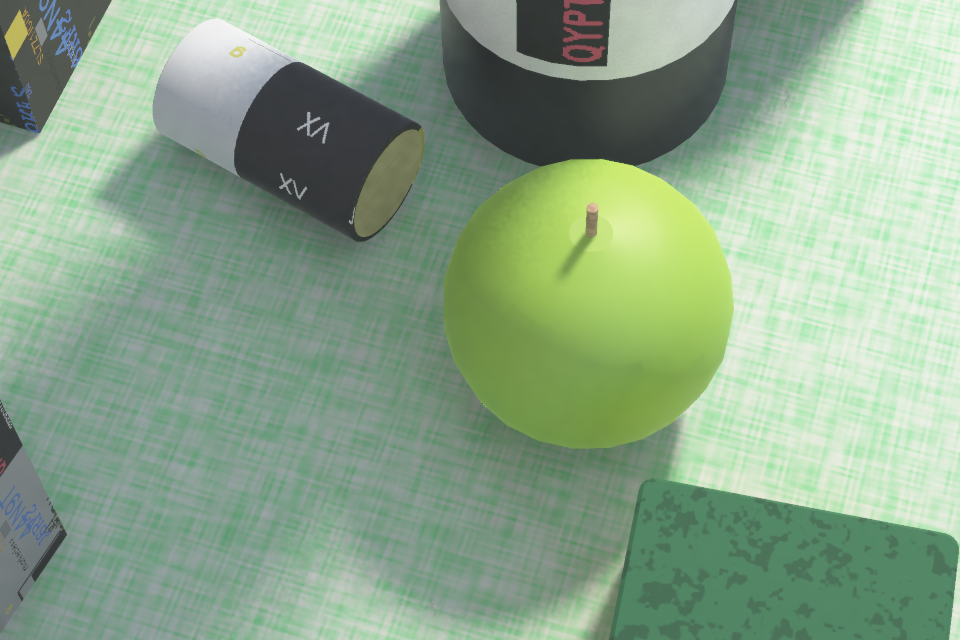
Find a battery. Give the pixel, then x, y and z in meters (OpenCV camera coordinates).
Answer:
(288, 129), at (-0.046, -0.046, 0.488)

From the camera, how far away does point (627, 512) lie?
470 millimetres

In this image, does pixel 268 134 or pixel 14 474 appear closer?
pixel 14 474

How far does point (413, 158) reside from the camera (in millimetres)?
504

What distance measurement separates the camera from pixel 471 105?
517 mm

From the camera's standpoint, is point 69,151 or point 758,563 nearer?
point 758,563

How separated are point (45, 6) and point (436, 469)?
0.155 metres

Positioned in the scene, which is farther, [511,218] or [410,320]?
[410,320]

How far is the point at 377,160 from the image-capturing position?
1.587ft

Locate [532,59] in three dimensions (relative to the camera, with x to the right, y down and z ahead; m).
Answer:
(0.013, -0.062, 0.480)

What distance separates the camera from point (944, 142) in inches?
20.47

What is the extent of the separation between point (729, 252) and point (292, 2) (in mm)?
140

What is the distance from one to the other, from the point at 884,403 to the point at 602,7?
11.7 cm

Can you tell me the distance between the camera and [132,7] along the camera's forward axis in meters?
0.547

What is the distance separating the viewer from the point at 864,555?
1.392ft

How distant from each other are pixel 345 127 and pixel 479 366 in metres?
0.077

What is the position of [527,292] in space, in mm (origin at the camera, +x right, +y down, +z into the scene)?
(10, -6, 434)

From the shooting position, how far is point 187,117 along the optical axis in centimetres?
49.9
